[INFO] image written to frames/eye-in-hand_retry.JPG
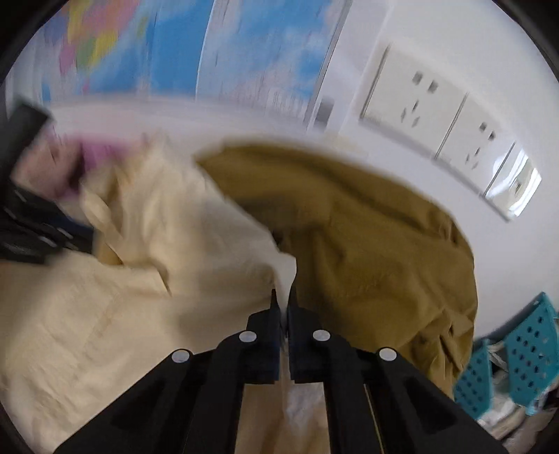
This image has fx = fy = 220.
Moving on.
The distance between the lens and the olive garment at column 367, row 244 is 182 mm.
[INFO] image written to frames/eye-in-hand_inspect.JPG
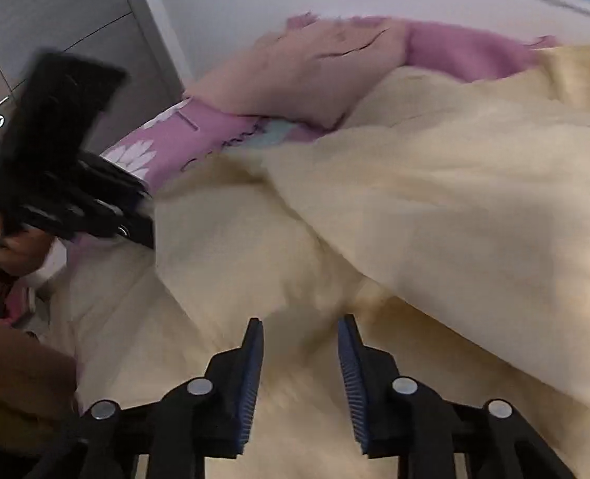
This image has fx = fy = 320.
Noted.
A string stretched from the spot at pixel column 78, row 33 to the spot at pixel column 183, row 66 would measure 519 mm.
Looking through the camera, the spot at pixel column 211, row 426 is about 66 mm away.
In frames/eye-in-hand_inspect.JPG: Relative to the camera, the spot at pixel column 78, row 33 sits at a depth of 908 mm.
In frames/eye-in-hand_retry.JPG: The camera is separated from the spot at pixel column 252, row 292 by 139 mm.
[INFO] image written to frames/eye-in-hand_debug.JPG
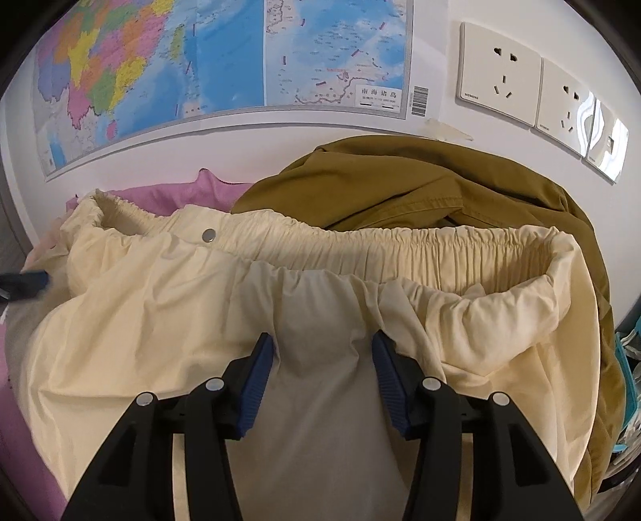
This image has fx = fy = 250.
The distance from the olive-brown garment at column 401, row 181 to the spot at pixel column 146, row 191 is 309 mm.
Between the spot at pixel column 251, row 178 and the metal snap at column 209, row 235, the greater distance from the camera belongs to the spot at pixel column 251, row 178.
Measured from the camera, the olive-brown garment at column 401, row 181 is 154 mm away.
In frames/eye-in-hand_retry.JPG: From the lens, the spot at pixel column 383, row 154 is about 204 mm away.
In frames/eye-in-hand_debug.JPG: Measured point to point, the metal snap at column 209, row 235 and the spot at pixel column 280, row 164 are 115 mm apart.
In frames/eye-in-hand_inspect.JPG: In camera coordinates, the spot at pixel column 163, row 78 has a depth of 1278 mm.
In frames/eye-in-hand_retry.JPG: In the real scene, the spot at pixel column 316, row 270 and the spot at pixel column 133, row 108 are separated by 316 mm, point to point.
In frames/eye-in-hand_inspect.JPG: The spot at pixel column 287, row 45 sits 404 mm from the camera.
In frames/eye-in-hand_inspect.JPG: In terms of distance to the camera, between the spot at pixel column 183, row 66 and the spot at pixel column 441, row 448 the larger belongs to the spot at pixel column 183, row 66.
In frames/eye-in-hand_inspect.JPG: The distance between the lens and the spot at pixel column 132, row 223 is 202 mm.
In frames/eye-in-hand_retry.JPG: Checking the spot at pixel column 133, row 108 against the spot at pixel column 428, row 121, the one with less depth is the spot at pixel column 428, row 121.
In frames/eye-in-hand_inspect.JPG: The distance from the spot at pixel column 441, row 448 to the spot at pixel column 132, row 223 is 215 mm.
